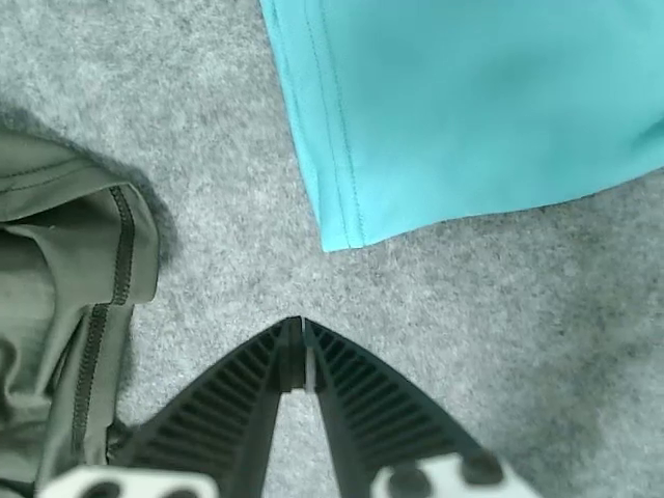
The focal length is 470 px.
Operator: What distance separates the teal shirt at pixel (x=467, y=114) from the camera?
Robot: About 7.9 in.
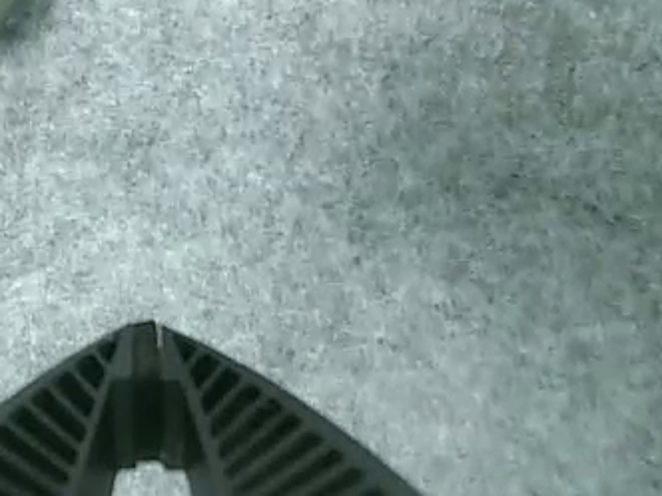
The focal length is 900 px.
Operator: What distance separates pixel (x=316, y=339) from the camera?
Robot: About 9.0 in.
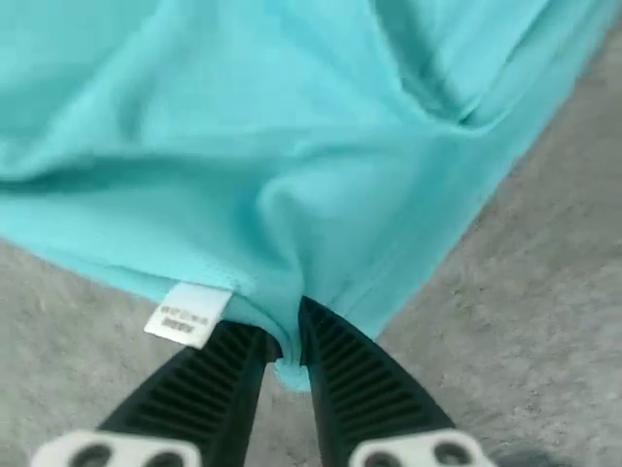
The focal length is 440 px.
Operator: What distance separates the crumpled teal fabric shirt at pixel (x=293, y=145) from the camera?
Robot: About 5.8 in.
